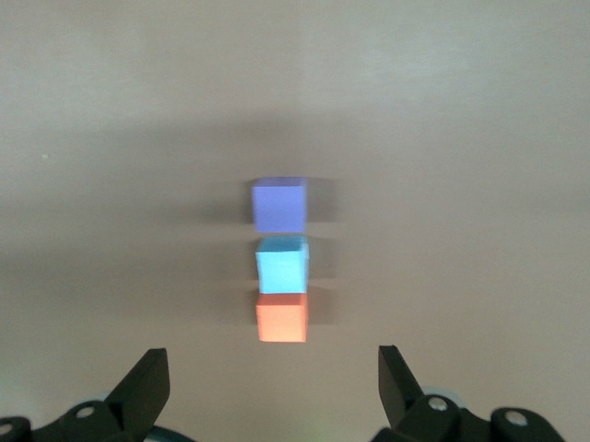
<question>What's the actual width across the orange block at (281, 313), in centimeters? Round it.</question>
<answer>~7 cm</answer>
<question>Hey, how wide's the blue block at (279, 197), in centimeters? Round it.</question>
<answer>~7 cm</answer>
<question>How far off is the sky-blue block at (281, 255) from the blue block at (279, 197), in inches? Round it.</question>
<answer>~3 in</answer>
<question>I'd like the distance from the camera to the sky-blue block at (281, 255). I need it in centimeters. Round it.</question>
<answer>~47 cm</answer>
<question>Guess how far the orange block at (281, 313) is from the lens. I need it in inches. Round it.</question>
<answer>~20 in</answer>
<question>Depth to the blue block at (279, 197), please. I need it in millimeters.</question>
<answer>~439 mm</answer>
